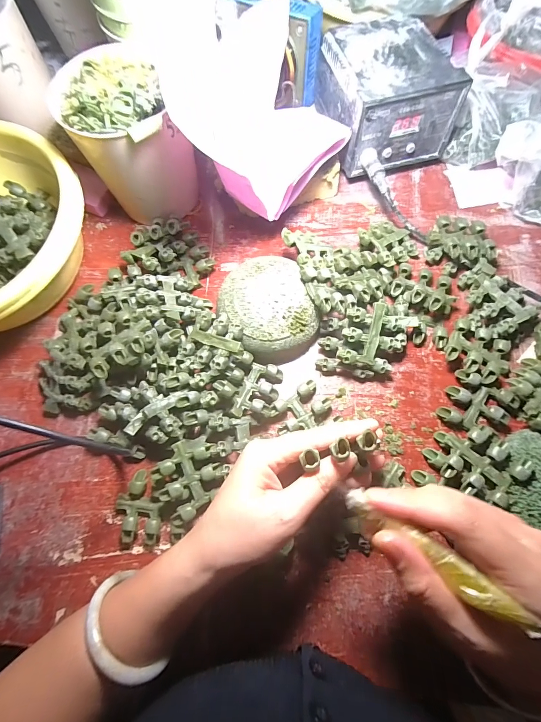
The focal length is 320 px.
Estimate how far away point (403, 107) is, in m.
0.33
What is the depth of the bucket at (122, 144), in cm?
34.1
